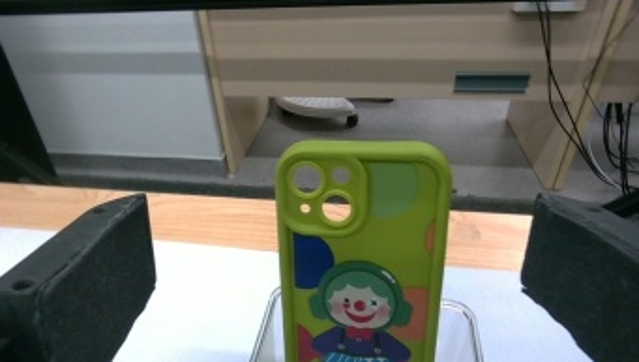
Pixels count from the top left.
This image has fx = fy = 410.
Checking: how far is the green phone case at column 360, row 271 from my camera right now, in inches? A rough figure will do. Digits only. 8
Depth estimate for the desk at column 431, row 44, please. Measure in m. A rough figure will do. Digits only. 1.23
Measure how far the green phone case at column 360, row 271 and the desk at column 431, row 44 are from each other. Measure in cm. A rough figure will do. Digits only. 117
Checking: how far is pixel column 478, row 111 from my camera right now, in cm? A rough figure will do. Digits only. 201
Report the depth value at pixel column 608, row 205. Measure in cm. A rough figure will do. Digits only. 109
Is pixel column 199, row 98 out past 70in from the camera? no
